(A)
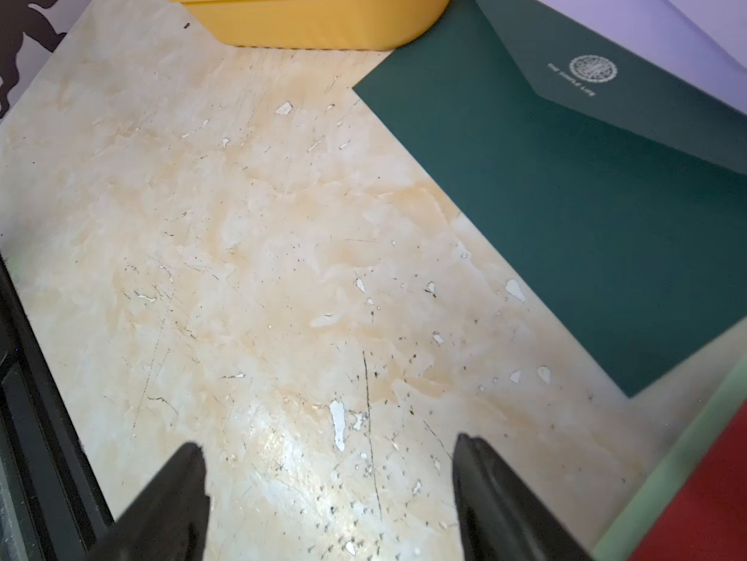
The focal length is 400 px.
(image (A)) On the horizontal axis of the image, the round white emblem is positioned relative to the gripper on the right.
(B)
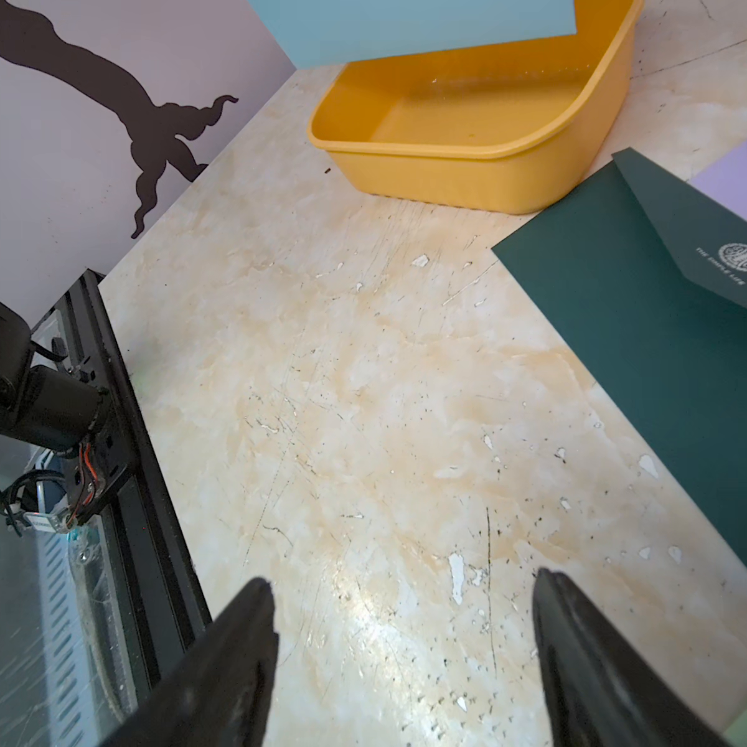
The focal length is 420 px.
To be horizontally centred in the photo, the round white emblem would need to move left.
